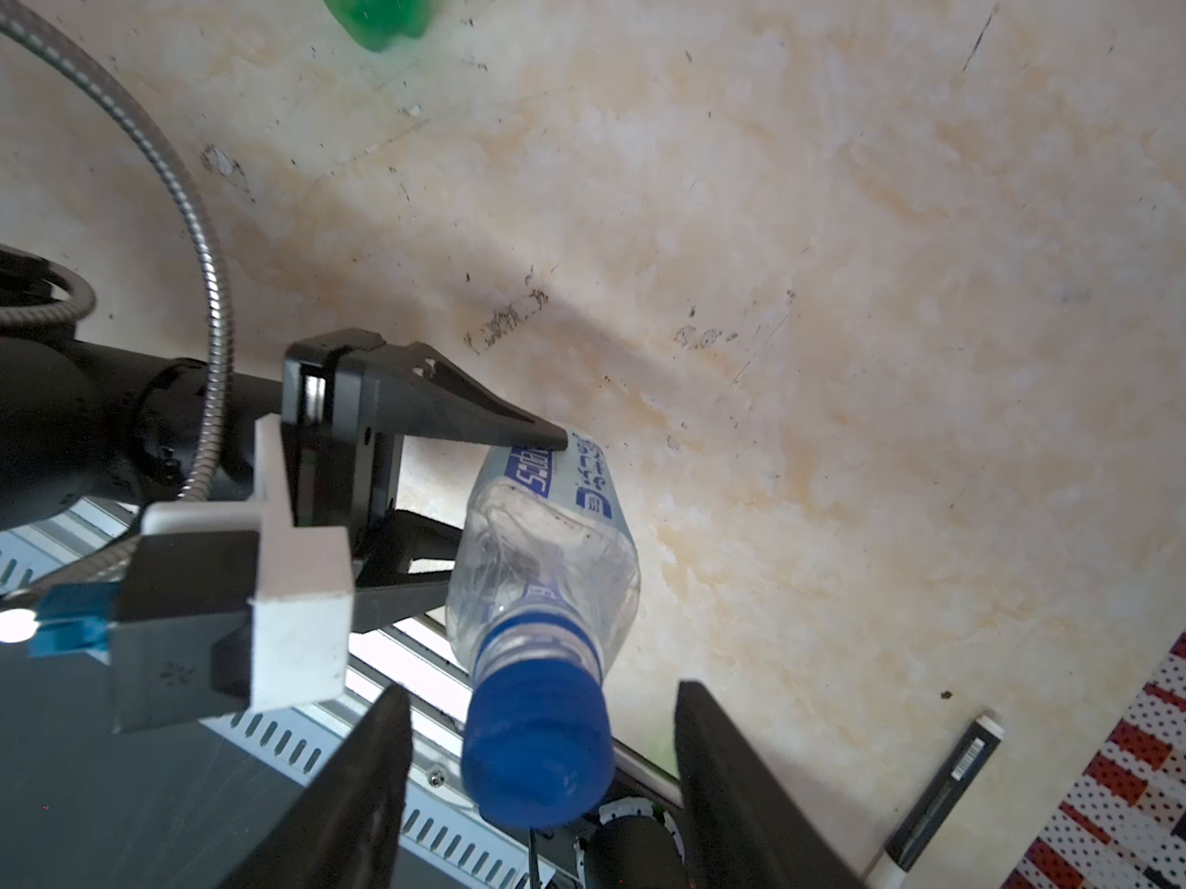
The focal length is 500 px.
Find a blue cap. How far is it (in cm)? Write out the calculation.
Pixel: (537, 754)
Edge pixels: (464, 744), (612, 744)
Apparent size = 612 − 464 = 148 px
True size ≈ 2.9 cm
Distance from the camera = focal length × true size ÷ apparent size = 500 × 2.9 ÷ 148 = 9.8 cm
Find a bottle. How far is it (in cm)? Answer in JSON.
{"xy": [542, 600], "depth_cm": 12.7}
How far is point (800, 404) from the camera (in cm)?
32.7
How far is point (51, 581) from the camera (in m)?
0.12
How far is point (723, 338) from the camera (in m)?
0.32
